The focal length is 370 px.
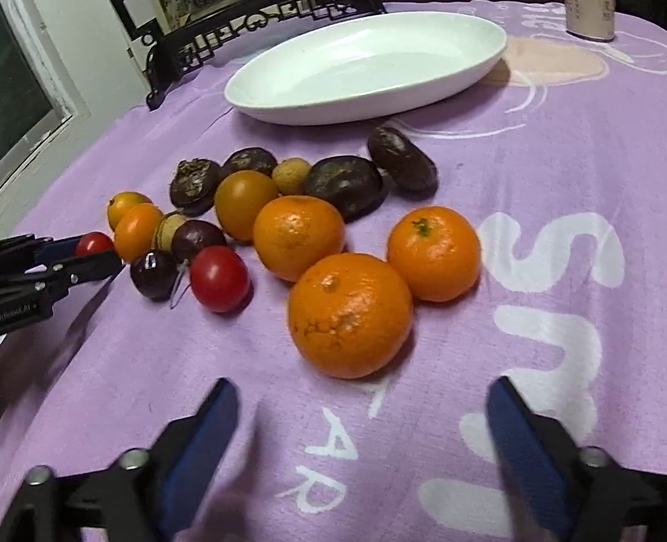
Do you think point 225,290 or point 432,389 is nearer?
point 432,389

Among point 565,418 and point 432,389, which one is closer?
point 565,418

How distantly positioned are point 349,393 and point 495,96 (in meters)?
0.236

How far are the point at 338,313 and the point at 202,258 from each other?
0.083 meters

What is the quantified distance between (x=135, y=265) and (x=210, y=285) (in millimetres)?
69

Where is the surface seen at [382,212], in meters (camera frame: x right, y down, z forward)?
(0.024, -0.030, 0.186)

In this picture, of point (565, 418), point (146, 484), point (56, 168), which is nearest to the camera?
point (146, 484)

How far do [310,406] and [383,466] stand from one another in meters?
0.036

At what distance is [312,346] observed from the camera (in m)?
0.119

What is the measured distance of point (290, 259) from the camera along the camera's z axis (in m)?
0.151

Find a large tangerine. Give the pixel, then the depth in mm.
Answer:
(350, 314), 115 mm

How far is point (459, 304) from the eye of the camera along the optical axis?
0.462 feet

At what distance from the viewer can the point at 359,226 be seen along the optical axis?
0.606 feet

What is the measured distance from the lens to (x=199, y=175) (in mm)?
232

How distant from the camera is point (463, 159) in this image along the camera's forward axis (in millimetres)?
198

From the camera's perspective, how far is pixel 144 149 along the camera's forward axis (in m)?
0.368

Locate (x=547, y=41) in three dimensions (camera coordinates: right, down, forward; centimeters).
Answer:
(22.8, -25.8, 30.2)

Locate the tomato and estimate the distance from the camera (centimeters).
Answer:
(93,243), 22.3 centimeters

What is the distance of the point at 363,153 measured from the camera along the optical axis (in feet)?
0.740
